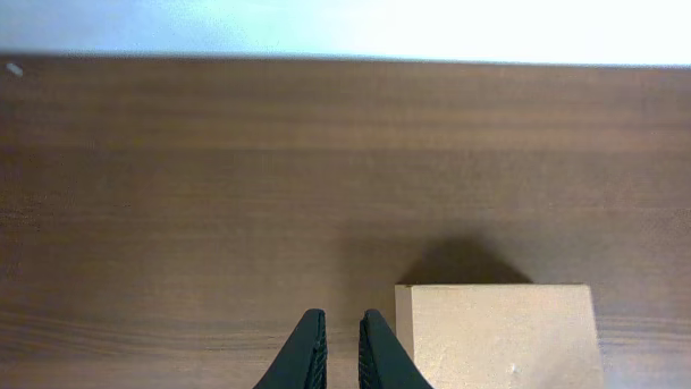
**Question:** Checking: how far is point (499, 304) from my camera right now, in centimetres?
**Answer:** 38.3 cm

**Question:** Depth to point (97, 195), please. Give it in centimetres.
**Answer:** 50.2 cm

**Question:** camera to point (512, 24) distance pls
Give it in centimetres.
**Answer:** 49.7 cm

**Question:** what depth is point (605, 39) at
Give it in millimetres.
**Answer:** 527 mm

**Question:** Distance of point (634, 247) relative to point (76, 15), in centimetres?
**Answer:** 81.8 cm

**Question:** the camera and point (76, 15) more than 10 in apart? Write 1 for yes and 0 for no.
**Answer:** 1

